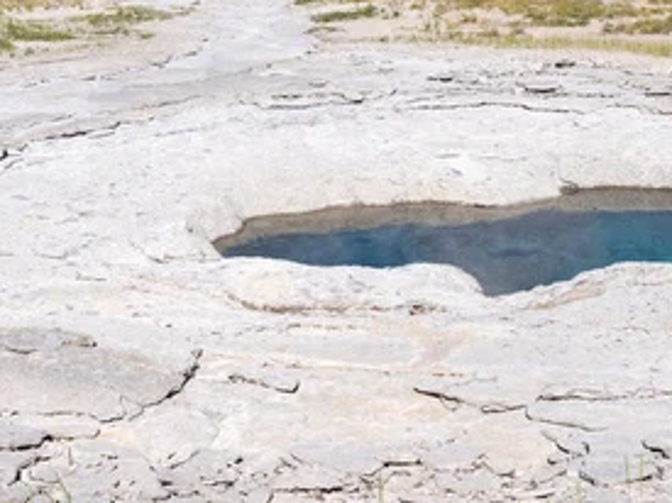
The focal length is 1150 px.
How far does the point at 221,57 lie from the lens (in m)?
22.1

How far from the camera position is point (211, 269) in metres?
9.58

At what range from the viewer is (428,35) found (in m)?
24.2

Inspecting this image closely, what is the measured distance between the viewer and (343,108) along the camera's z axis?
1535 cm

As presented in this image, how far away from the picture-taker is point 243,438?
6.76 meters

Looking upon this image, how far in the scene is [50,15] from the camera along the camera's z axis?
3188cm

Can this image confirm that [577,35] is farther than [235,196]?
Yes

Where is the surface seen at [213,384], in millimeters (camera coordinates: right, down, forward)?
(-773, 846, 7424)

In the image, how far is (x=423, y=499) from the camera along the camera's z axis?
19.5 ft

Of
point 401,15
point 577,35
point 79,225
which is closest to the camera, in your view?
point 79,225

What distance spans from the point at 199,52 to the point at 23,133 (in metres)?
8.97

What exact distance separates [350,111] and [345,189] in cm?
264

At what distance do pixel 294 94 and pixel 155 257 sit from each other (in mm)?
6630

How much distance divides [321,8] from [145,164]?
68.8 ft

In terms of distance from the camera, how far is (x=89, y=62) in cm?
2138

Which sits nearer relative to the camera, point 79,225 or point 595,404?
point 595,404

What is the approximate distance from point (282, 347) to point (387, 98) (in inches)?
328

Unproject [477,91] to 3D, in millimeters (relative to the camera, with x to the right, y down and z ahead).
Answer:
(1996, -2254, 15962)

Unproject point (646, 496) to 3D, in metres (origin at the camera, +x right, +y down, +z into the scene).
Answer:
(1.59, 1.26, 5.81)

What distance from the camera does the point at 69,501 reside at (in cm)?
584

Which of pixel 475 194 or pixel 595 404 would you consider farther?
pixel 475 194

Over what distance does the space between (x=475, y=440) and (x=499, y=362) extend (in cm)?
106

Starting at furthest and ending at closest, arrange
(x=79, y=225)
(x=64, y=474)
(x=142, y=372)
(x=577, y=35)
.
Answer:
(x=577, y=35)
(x=79, y=225)
(x=142, y=372)
(x=64, y=474)
